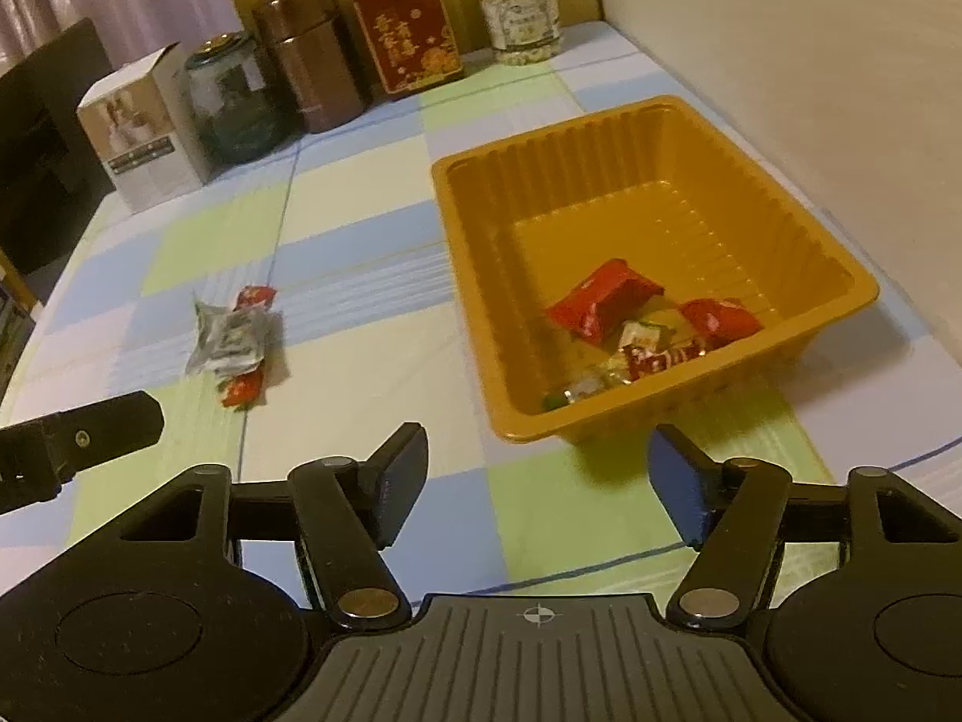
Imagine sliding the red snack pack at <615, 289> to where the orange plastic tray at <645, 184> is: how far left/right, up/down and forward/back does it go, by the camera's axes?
Right by 44mm, up by 90mm, forward by 125mm
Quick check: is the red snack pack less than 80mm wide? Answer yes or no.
Yes
